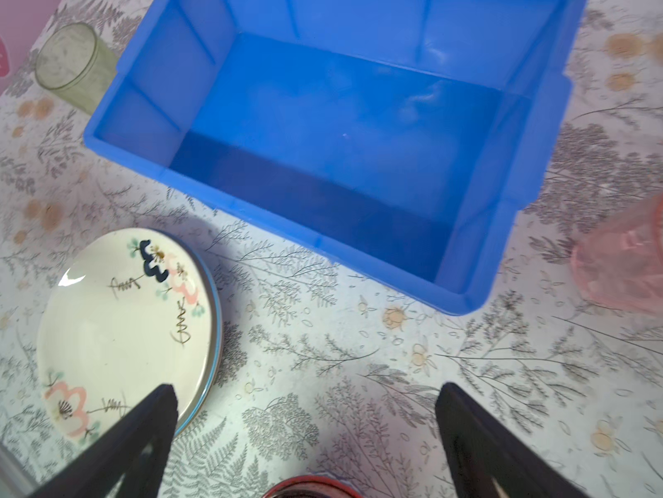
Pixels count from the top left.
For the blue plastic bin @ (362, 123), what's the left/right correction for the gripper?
6.6 cm right
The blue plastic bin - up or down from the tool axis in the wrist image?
Up
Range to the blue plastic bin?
30.9 cm
